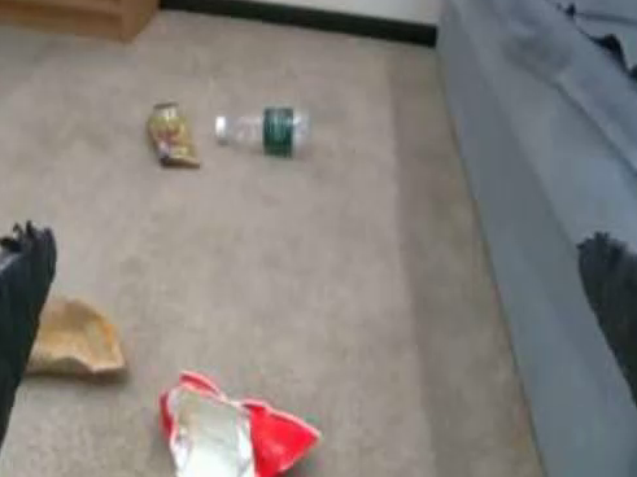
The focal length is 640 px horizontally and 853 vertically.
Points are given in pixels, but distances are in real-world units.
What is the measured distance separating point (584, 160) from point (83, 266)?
60.4 cm

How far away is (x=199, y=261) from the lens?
2.846 ft

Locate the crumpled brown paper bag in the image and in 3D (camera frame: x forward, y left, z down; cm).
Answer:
[77, 341], at (65.1, 25.8, 8.3)

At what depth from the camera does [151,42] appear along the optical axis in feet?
5.206

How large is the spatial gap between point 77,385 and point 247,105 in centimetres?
76.8

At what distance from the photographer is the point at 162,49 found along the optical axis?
1.544 metres

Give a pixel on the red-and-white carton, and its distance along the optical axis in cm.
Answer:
(228,436), 56.7 cm

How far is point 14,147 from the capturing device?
106.1 centimetres

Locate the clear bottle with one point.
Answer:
[264,128]

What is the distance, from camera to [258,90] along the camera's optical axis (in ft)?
4.644

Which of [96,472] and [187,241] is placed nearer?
[96,472]

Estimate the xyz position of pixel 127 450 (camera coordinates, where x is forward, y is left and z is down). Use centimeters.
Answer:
(60.0, 18.7, 15.6)

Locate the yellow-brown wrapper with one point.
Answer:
(170,135)

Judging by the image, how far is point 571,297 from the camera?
61.4 cm

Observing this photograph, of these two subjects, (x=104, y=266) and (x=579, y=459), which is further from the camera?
(x=104, y=266)

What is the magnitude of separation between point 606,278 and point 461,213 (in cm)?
97.1

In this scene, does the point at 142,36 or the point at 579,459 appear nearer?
the point at 579,459

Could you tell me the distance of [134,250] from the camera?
86.9 cm

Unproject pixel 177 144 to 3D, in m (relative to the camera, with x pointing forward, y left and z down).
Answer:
(1.115, 0.255, -0.126)

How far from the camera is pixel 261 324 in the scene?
78.2cm

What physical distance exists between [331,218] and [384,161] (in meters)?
0.239
